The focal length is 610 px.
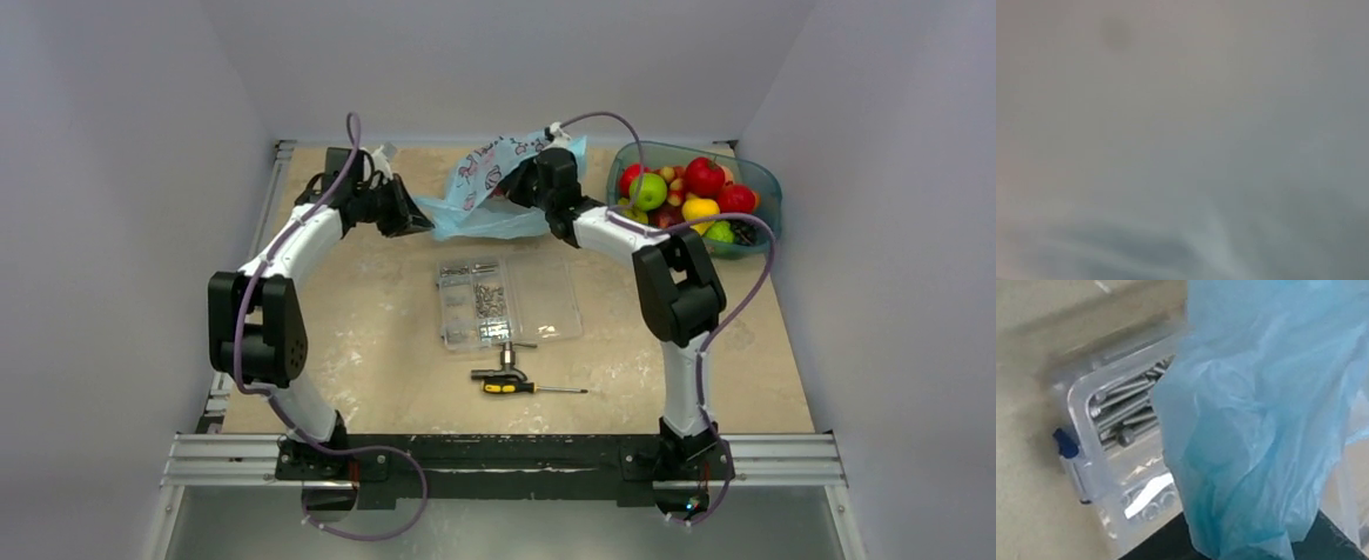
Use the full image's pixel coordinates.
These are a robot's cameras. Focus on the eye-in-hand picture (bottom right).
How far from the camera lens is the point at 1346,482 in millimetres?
402

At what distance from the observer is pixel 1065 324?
0.869ft

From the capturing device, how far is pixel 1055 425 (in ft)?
0.905

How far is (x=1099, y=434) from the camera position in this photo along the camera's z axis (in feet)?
0.880

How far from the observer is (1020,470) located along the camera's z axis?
0.897 ft

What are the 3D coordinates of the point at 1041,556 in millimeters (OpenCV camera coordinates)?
(-60, 60, 291)

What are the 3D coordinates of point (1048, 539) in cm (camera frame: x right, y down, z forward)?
(-5.7, 5.2, 29.1)

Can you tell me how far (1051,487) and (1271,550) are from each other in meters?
0.209

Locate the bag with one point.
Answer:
(1255, 483)

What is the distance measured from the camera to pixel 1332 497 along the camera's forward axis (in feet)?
1.273

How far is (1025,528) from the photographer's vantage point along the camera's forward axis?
0.283 m

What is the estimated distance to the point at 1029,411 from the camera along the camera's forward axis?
26.8 cm
